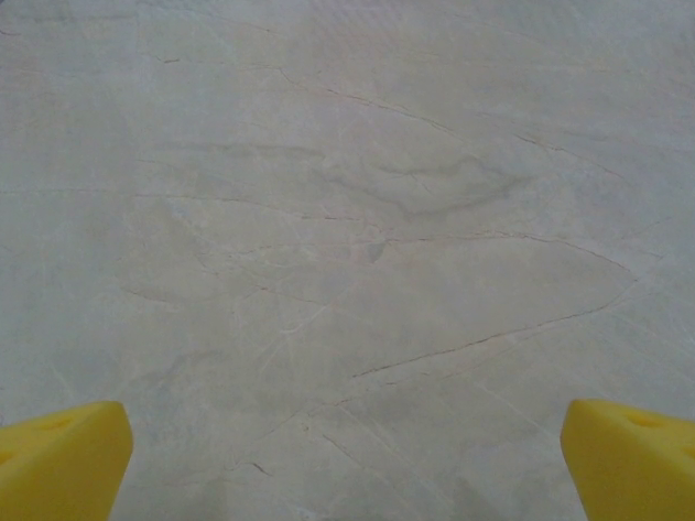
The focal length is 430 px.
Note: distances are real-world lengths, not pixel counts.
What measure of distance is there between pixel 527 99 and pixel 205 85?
0.584 ft

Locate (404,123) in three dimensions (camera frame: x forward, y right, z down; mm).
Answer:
(223, 29, -70)

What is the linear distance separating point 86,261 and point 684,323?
230 mm

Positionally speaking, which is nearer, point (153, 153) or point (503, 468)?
point (503, 468)

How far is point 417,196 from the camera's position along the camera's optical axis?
193 mm

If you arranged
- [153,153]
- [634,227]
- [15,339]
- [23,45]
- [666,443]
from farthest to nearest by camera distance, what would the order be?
[23,45], [153,153], [634,227], [15,339], [666,443]

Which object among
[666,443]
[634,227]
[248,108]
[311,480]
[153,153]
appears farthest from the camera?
[248,108]

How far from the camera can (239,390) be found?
14.2 cm

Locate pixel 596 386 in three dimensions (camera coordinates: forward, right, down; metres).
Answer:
(0.145, 0.084, 0.042)

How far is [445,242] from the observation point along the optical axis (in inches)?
7.05

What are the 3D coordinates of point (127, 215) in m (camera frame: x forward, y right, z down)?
(0.184, -0.095, -0.019)

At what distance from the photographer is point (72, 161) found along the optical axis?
0.666ft

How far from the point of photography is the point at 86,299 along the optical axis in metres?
0.160

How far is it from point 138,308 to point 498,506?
13.7cm

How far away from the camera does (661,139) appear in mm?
220

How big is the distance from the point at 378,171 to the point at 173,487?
0.487 feet

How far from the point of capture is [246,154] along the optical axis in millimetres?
207

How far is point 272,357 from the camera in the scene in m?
0.149

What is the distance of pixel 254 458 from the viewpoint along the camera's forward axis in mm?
130

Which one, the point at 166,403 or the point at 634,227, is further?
the point at 634,227

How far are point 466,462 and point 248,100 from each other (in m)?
0.200

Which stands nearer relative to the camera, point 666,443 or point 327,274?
point 666,443

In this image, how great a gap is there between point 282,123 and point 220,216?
0.066 meters
